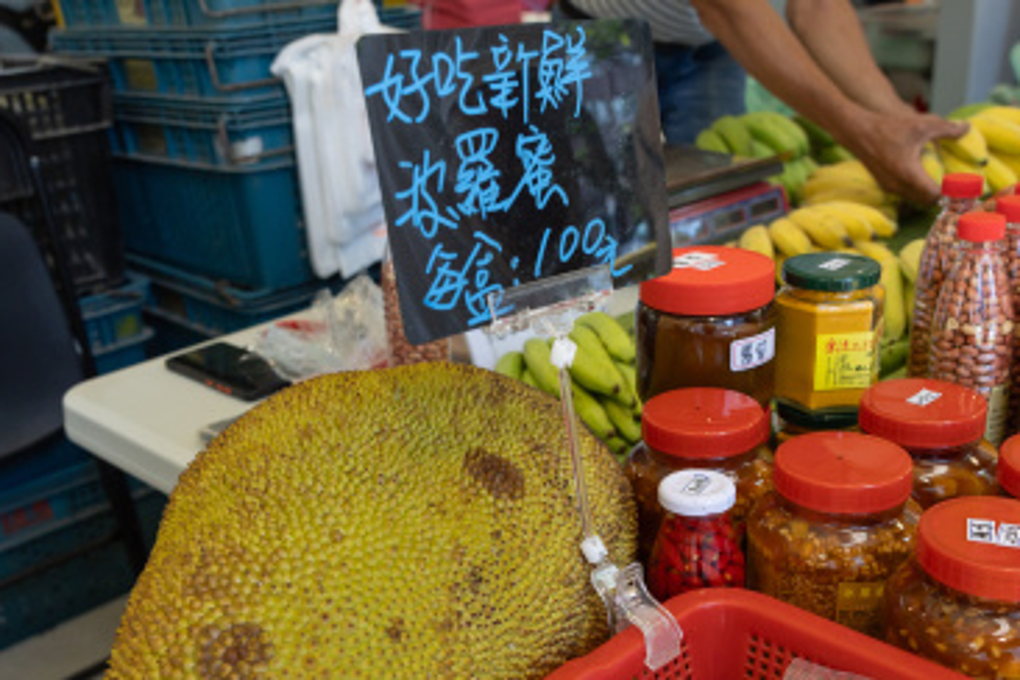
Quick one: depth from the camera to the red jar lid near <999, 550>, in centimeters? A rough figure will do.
71 cm
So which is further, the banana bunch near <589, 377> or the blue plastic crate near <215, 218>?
the blue plastic crate
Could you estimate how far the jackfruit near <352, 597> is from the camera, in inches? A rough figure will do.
27 in
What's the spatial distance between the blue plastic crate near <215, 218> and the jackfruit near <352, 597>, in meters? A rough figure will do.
1.54 m
